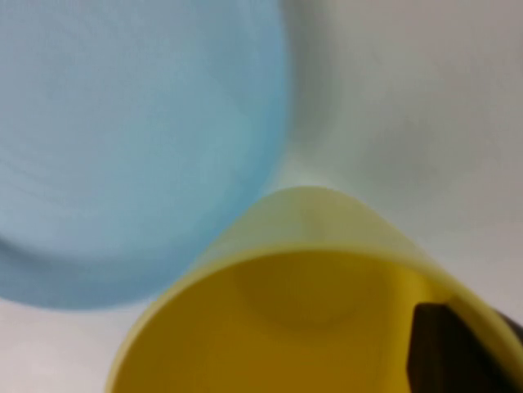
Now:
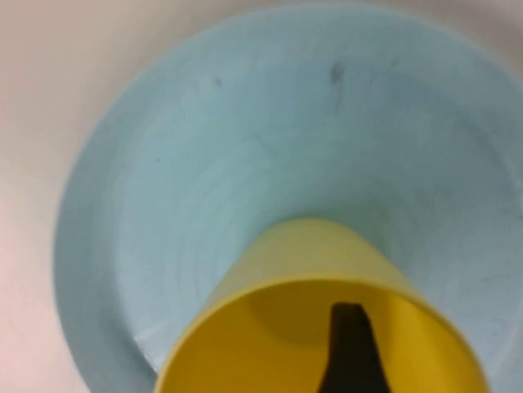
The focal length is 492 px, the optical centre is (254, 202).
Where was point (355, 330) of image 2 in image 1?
on the gripper
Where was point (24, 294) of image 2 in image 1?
out of view
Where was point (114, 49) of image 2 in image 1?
out of view
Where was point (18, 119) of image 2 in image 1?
out of view
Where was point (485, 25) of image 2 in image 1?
out of view
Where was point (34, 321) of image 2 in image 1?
out of view
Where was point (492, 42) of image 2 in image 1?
out of view
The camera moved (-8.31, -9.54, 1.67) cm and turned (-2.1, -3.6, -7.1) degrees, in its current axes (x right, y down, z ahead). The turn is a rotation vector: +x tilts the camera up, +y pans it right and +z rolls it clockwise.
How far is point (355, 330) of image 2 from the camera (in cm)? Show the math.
In image 1: it moves with the camera, so can't triangulate
Depth ≈ 9.8 cm
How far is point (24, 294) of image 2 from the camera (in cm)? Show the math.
In image 1: out of view, so can't triangulate
Depth ≈ 24.0 cm
